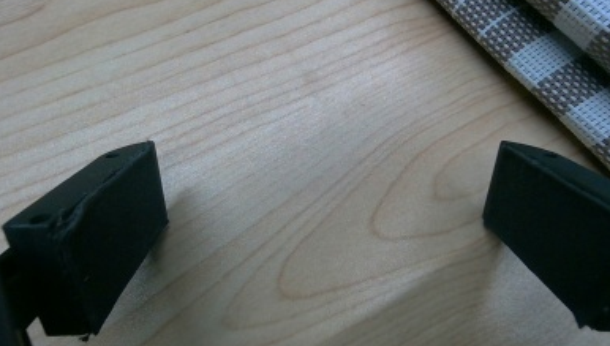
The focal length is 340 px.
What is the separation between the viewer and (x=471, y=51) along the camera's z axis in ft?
0.410

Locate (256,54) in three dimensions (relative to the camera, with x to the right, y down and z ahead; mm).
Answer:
(-17, -42, 121)

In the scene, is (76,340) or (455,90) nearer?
(76,340)

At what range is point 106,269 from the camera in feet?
0.215

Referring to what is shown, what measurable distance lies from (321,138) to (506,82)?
70 mm

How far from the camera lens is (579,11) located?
9.2 cm

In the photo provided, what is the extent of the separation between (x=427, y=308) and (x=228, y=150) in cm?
7.3

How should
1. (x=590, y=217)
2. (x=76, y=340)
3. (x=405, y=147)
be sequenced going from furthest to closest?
1. (x=405, y=147)
2. (x=76, y=340)
3. (x=590, y=217)

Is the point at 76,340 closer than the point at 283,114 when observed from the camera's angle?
Yes

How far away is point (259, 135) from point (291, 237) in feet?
0.113

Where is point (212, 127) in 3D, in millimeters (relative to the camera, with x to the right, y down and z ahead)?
(-30, -15, 110)

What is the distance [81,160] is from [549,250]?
12.6cm

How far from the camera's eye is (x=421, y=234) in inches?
3.94

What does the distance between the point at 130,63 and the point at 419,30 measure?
0.345ft

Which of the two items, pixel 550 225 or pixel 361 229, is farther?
pixel 361 229

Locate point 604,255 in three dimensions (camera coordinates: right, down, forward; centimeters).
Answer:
(5.2, 1.4, 5.9)

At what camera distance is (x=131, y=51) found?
0.120m

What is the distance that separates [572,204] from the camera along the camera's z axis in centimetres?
6.5

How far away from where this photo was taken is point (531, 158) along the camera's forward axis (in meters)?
0.073

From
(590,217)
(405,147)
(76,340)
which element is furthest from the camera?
(405,147)

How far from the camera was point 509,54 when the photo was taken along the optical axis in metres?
0.109

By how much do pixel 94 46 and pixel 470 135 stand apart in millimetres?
133

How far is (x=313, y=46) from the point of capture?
0.123 m
